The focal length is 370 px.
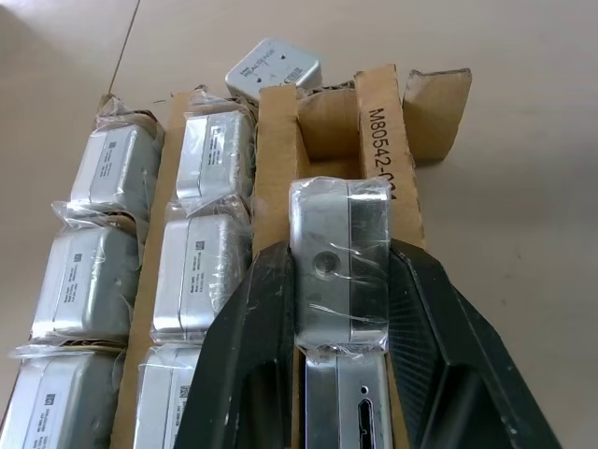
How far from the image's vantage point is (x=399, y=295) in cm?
8.0

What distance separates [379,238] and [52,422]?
11.2 centimetres

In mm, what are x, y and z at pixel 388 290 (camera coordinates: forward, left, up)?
(88, -21, -15)

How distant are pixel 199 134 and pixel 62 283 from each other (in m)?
0.07

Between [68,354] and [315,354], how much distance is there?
8.1 cm

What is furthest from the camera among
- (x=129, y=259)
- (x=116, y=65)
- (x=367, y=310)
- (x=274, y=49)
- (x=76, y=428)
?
(x=116, y=65)

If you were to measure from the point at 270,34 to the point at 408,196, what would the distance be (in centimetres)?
16.1

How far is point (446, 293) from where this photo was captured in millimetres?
70

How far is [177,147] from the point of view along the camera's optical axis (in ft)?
0.52

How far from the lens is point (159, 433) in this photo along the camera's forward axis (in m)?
0.10

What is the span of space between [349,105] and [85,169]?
0.361ft

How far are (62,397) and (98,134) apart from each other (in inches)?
4.03

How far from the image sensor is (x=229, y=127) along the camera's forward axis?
143mm

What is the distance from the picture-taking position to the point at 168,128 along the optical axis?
0.17 metres

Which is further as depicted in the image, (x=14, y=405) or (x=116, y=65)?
(x=116, y=65)

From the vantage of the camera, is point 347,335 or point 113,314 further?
point 113,314

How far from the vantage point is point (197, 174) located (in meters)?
0.14

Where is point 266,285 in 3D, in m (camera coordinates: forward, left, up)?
(0.076, 0.007, -0.012)

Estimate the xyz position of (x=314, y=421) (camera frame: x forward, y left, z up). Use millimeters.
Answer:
(100, -4, -53)

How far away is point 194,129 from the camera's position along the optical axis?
0.14 metres

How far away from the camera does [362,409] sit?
0.10m

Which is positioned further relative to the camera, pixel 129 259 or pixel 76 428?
pixel 129 259

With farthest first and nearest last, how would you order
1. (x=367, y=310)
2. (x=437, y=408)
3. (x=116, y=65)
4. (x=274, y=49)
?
1. (x=116, y=65)
2. (x=274, y=49)
3. (x=367, y=310)
4. (x=437, y=408)
